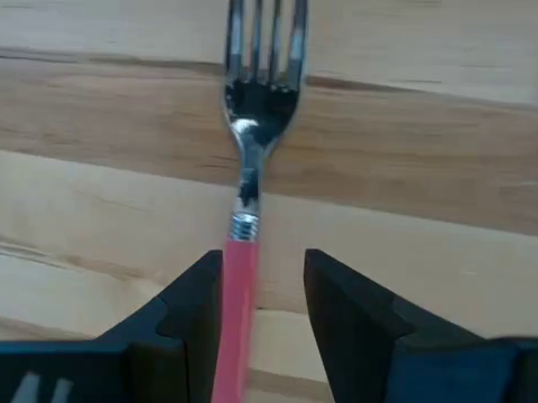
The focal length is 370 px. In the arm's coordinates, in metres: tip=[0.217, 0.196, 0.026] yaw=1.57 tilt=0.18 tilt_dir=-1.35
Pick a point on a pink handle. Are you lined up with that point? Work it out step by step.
Pink handle: pixel (240, 269)
Spot straight below the gripper: (273, 220)
Gap right in the image ≈ -0.011 m
Gap up in the image ≈ -0.015 m
Image right, in the arm's axes = (cos(yaw), sin(yaw)) = (cos(1.57), sin(1.57)) = (0.001, 1.000)
Image up, in the arm's axes = (-sin(yaw), cos(yaw)) = (-1.000, 0.001)
Move = gap right × image right + gap up × image up = -0.011 × (0.001, 1.000) + (-0.015) × (-1.000, 0.001) = (0.015, -0.011) m
Goal = tip + move = (0.217, 0.196) + (0.015, -0.011) = (0.232, 0.185) m
Distance to move = √(0.015² + (-0.011)²) = 0.019 m
Lined up (within 0.02 m)? 0.019 < 0.02, so yes
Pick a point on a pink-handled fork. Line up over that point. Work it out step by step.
Pink-handled fork: pixel (262, 91)
Spot straight below the gripper: (273, 220)
Gap right in the image ≈ -0.006 m
Gap up in the image ≈ 0.047 m
Image right, in the arm's axes = (cos(yaw), sin(yaw)) = (cos(1.57), sin(1.57)) = (0.001, 1.000)
Image up, in the arm's axes = (-sin(yaw), cos(yaw)) = (-1.000, 0.001)
Move = gap right × image right + gap up × image up = -0.006 × (0.001, 1.000) + 0.047 × (-1.000, 0.001) = (-0.047, -0.006) m
Goal = tip + move = (0.217, 0.196) + (-0.047, -0.006) = (0.170, 0.190) m
Distance to move = √((-0.047)² + (-0.006)²) = 0.047 m
Already lined up (within 0.02 m)? 0.047 ≥ 0.02, so no
